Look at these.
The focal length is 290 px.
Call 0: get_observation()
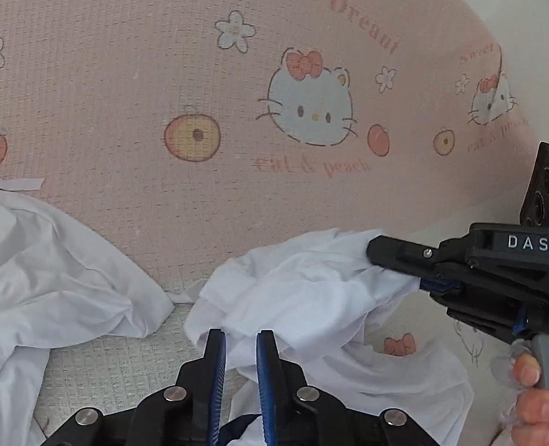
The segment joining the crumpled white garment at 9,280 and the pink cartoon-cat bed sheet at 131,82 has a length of 23.8 cm.
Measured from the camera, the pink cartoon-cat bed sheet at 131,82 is 26.9 cm away.
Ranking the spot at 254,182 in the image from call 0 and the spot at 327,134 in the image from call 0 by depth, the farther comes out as the spot at 327,134 in the image from call 0.
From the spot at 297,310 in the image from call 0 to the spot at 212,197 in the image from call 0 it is 20.1 cm.
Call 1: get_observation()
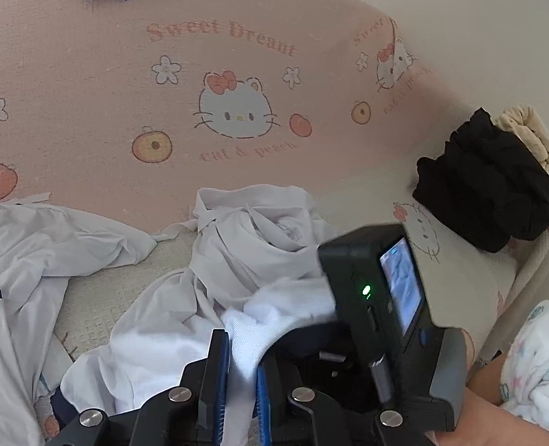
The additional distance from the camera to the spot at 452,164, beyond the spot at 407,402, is 34.6 cm.
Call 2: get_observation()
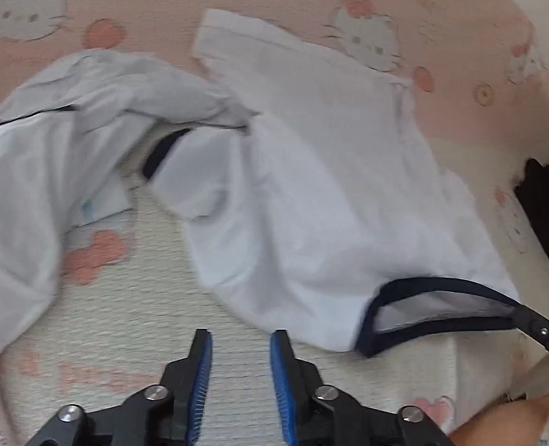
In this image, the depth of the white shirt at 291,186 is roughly 20.4 cm.
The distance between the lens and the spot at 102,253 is 17.5 cm.
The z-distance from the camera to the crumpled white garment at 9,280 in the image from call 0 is 15.0 cm.
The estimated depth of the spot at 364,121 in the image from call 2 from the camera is 34.5 cm.
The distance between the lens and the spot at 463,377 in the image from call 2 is 19.1 cm.
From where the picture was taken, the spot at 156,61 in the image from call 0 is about 27.2 cm away.
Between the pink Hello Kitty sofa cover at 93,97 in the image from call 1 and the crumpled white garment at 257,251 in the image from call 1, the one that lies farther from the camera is the pink Hello Kitty sofa cover.
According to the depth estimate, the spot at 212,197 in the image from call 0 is 30.4 cm from the camera.
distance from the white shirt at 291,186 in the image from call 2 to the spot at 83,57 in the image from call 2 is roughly 29.0 cm
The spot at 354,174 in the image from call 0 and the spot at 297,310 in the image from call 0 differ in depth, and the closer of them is the spot at 297,310 in the image from call 0.
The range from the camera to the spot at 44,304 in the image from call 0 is 14.9 cm.
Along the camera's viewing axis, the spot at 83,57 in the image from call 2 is 24.2 cm out.
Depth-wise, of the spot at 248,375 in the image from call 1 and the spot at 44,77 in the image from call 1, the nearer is the spot at 248,375 in the image from call 1.
